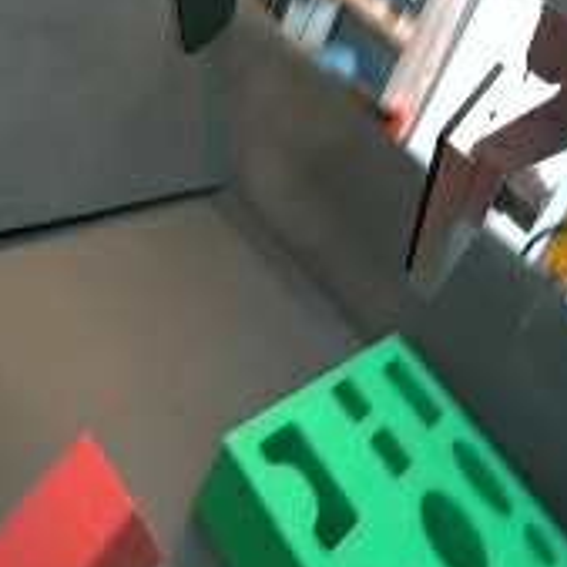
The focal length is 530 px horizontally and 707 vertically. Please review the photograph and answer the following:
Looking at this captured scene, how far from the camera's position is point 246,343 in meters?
0.460

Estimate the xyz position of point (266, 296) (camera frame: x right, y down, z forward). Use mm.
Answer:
(-17, 9, 519)

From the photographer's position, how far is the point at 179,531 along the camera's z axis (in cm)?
32.1

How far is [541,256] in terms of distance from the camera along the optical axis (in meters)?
0.533

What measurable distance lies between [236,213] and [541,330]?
0.324 meters

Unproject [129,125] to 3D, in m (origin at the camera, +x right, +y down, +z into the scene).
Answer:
(-0.148, -0.113, 0.492)

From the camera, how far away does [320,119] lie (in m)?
0.562

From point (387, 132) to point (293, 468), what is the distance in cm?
30.9

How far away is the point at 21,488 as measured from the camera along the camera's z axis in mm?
289

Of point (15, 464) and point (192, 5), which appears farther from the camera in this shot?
point (15, 464)

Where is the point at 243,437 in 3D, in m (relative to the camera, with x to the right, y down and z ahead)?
(-0.024, 0.069, 0.320)

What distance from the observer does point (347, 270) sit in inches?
21.88

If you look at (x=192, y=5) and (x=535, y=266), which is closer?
(x=192, y=5)

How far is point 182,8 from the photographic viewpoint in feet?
0.492

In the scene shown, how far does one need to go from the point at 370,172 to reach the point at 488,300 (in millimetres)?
150

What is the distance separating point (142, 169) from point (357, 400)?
26.2 centimetres

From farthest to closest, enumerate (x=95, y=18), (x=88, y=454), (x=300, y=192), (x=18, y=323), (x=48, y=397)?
(x=300, y=192) → (x=95, y=18) → (x=18, y=323) → (x=48, y=397) → (x=88, y=454)

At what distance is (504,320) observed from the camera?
50.1 cm

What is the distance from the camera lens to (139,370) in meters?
0.381

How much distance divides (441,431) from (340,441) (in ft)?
0.372

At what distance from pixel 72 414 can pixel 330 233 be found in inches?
12.24

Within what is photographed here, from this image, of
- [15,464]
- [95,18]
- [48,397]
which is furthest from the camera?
[95,18]

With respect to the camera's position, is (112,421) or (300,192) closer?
(112,421)
